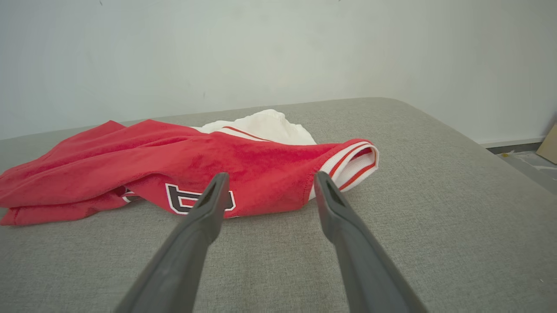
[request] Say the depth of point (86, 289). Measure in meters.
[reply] 0.170
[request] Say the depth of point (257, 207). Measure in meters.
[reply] 0.193
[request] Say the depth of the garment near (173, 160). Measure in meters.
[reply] 0.210
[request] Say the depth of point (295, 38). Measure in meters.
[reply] 0.545
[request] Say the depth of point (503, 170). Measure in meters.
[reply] 0.251
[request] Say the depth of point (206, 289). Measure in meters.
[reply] 0.166
